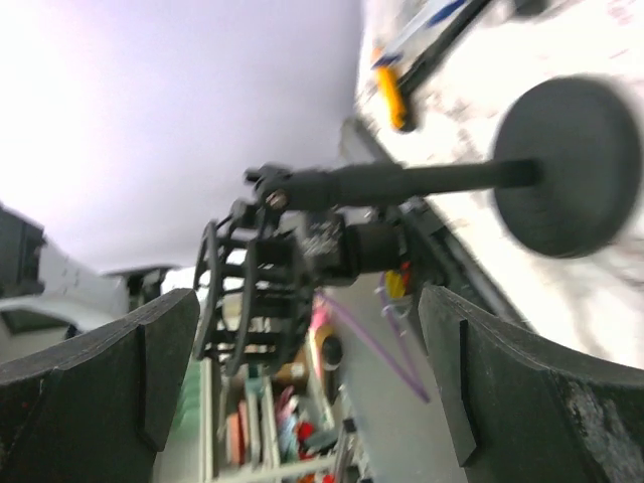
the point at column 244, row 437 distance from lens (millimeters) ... 1897
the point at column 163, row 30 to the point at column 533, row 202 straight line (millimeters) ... 525
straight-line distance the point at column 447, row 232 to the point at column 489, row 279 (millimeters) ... 74
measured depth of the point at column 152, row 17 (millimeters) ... 523
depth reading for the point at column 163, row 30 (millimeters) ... 534
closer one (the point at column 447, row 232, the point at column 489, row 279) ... point at column 489, row 279
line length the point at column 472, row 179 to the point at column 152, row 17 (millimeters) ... 508
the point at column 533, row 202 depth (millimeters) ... 251
